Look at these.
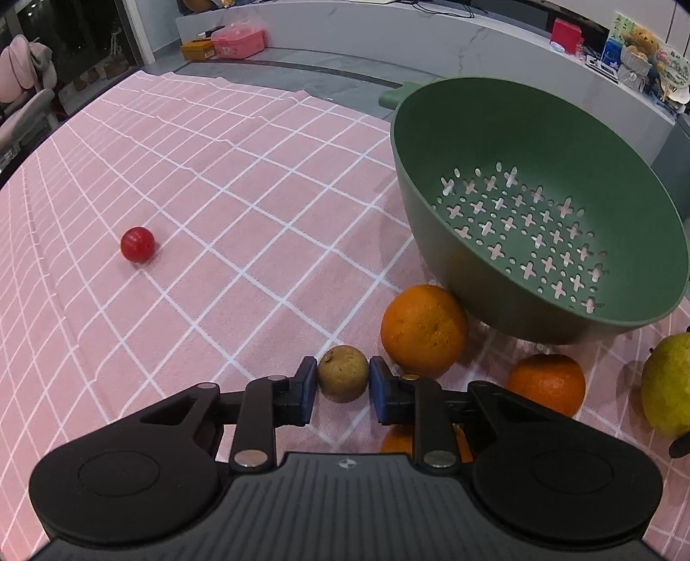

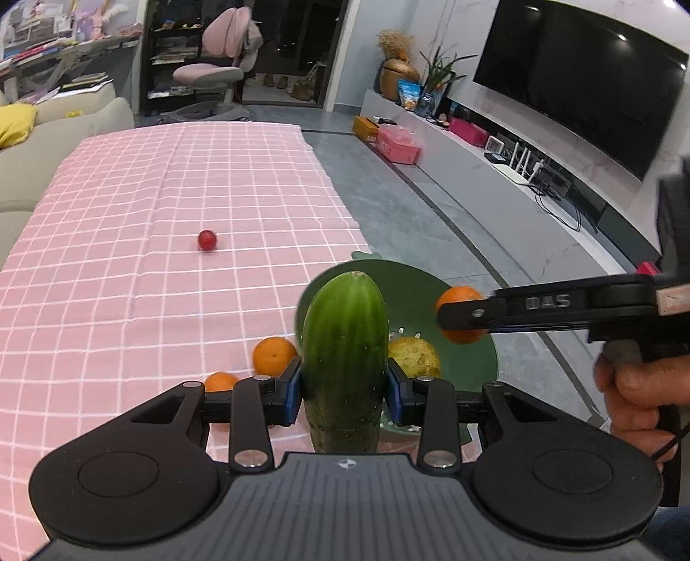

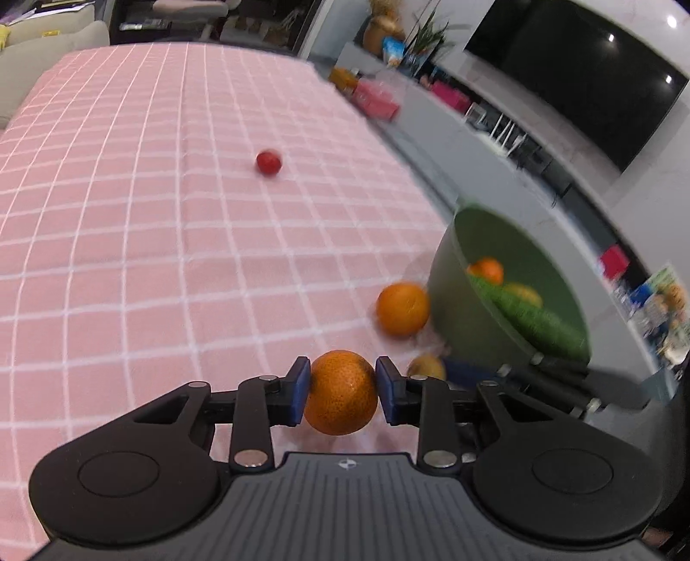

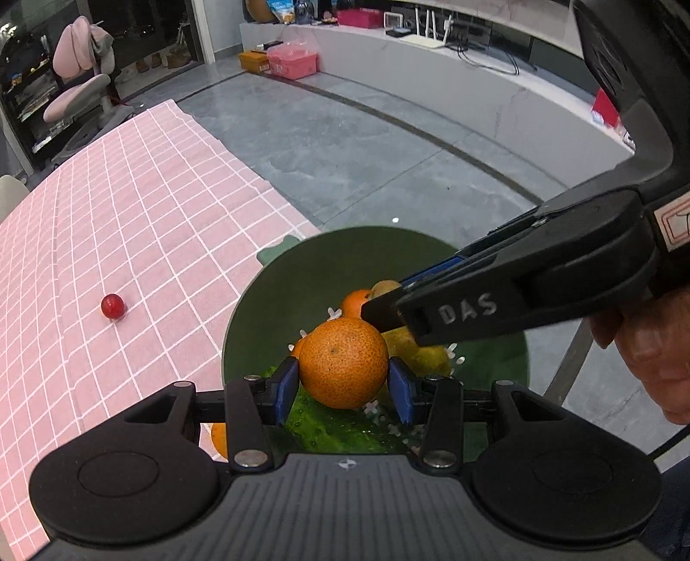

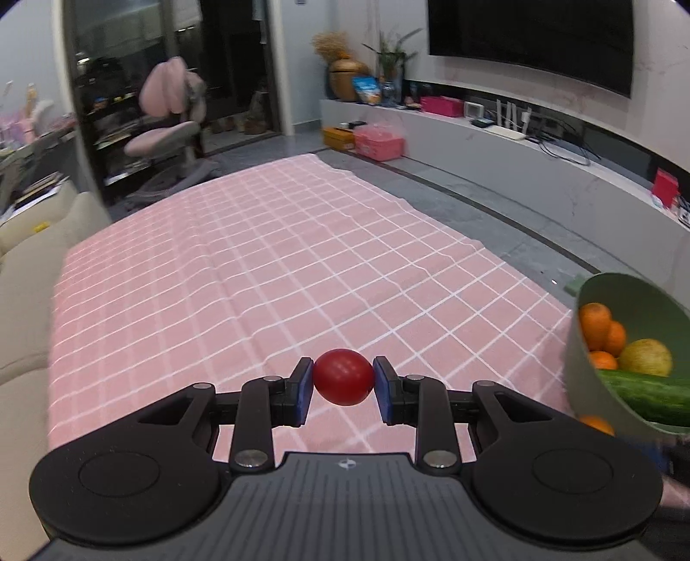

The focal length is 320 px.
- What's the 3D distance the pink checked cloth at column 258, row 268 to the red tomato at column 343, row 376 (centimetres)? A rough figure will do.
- about 33 cm
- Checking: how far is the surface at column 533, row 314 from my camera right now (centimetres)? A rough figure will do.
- about 34 cm
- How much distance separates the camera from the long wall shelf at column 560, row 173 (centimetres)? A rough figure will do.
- about 115 cm
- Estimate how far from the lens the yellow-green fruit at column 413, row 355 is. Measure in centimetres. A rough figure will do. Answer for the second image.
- about 29 cm
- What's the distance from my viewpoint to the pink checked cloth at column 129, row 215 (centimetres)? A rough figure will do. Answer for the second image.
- about 44 cm
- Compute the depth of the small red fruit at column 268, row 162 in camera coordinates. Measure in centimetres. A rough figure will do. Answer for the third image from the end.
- about 33 cm
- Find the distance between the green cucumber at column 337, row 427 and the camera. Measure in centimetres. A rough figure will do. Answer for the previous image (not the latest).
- about 16 cm
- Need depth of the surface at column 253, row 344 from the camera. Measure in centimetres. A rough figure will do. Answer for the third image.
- about 22 cm
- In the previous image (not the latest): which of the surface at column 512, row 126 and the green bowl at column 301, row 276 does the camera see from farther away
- the surface at column 512, row 126
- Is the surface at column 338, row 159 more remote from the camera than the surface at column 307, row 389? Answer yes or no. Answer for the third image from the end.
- yes
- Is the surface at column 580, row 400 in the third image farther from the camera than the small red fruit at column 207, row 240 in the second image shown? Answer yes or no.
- no
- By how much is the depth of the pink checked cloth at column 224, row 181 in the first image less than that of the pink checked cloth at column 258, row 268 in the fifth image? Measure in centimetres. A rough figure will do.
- 18 cm
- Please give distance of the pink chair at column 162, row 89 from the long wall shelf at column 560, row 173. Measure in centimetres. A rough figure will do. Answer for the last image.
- about 224 cm
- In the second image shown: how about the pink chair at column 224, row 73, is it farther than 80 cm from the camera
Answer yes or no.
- yes
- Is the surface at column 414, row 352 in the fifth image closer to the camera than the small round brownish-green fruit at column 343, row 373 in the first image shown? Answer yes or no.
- no
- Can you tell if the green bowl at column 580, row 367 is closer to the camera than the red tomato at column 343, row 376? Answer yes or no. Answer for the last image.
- no
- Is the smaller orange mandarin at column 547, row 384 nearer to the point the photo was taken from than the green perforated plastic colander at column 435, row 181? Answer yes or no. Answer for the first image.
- yes
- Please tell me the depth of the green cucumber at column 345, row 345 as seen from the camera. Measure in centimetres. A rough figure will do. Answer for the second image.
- about 10 cm
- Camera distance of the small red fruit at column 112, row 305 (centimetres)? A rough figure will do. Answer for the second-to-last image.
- about 28 cm
